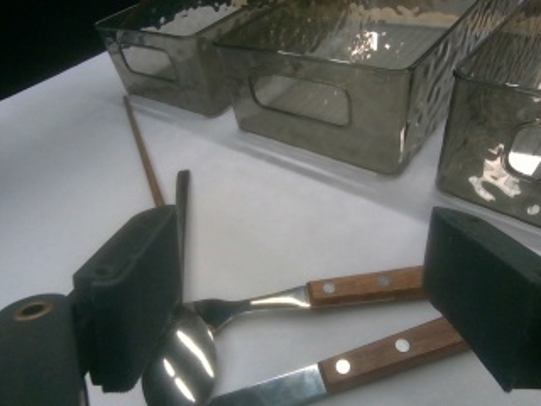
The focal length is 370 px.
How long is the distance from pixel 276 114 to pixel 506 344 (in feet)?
0.759

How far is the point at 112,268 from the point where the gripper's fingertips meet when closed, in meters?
0.058

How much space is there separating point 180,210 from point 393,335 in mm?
162

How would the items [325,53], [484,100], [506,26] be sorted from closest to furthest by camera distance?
[484,100]
[506,26]
[325,53]

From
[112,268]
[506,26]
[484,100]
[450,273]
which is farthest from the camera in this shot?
[506,26]

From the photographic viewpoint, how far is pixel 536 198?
188 millimetres

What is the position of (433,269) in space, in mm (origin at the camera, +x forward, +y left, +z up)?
(96, -43, -17)

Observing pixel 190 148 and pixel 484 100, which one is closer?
pixel 484 100

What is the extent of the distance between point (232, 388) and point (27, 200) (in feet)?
0.792

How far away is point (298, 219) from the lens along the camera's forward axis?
0.237 metres

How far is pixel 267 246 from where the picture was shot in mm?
225

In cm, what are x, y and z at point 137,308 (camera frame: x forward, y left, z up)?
(7.1, 2.6, -2.0)

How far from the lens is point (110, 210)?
0.274m

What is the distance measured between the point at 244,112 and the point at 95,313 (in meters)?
0.256

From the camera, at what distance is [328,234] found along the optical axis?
0.223m

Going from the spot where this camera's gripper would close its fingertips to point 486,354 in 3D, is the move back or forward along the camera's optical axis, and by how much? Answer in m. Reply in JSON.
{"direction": "back", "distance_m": 0.035}

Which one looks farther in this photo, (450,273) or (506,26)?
(506,26)

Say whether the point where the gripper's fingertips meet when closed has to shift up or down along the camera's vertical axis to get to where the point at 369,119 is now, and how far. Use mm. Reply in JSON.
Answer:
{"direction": "up", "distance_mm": 58}

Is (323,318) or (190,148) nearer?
(323,318)

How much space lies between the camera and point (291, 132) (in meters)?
0.281

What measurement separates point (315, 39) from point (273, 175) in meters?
0.185

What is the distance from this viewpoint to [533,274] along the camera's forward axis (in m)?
0.067

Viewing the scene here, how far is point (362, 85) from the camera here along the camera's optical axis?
0.699ft

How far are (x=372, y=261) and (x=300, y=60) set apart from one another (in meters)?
0.130

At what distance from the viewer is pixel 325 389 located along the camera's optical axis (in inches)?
6.08

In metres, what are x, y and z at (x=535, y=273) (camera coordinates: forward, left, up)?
(0.067, -0.048, -0.013)

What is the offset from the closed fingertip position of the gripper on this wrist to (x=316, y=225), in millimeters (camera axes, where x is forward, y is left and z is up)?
(118, -21, -8)
